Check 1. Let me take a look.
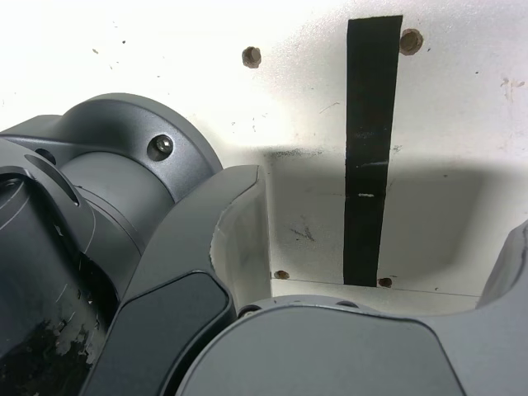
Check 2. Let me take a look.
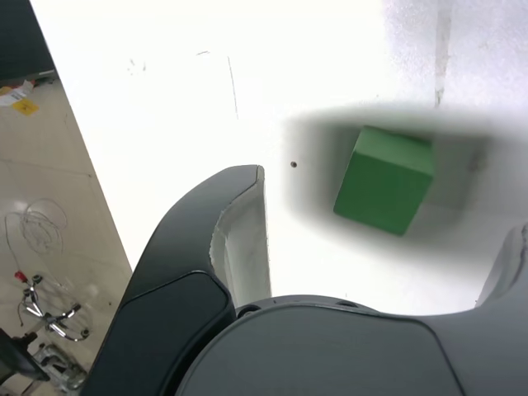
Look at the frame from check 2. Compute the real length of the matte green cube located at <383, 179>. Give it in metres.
0.057 m
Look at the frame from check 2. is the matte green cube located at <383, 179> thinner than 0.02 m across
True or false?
false
